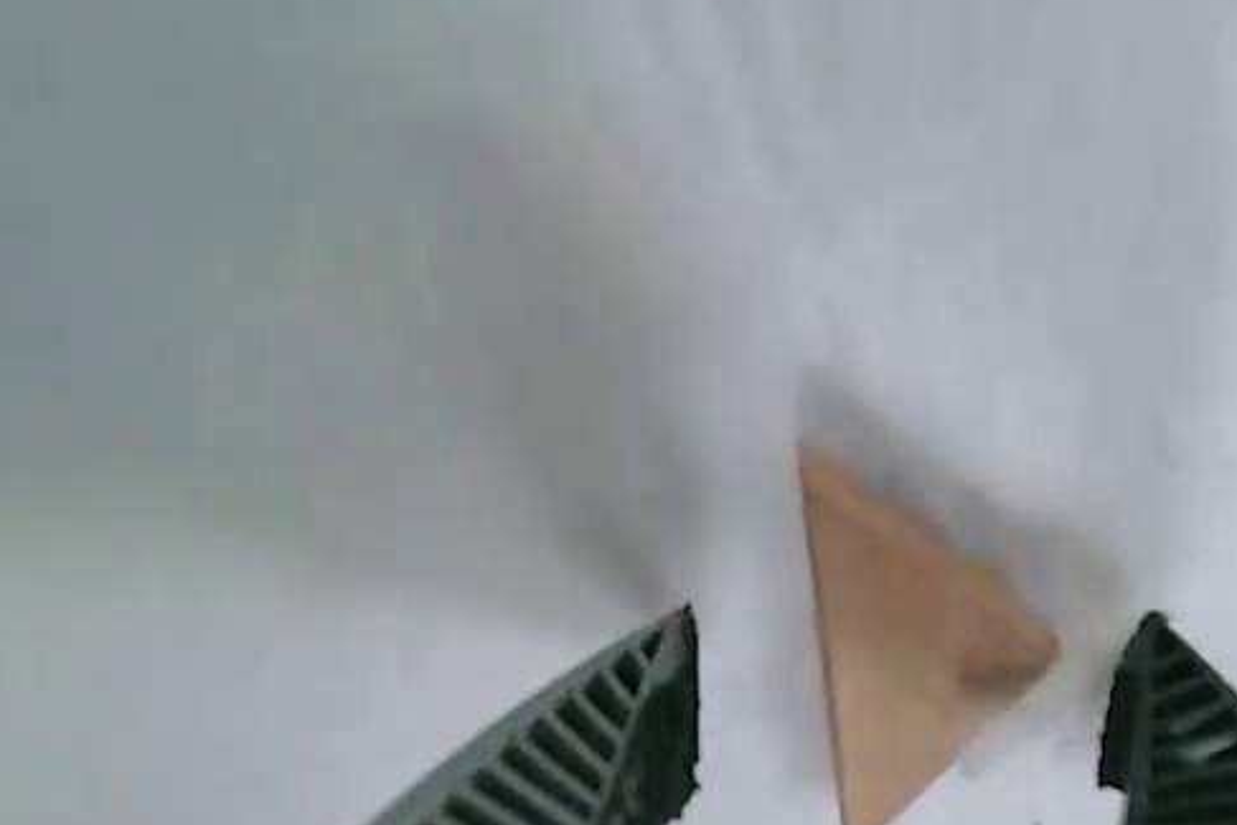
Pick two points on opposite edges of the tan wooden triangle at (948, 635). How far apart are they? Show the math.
True size ≈ 2.6 cm
Edge pixels: (822, 651), (1046, 624)
Apparent size = √((1046 - 822)² + (651 - 624)²) = 226 px
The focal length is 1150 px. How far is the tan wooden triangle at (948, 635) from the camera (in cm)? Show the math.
Depth = focal length · true size / apparent size = 1150 · 2.6 / 226 = 13.2 cm
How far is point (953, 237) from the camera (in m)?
0.116
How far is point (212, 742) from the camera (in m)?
0.138
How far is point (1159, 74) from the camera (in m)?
0.110
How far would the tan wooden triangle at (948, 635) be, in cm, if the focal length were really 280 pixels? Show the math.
Depth = focal length · true size / apparent size = 280 · 2.6 / 226 = 3.2 cm
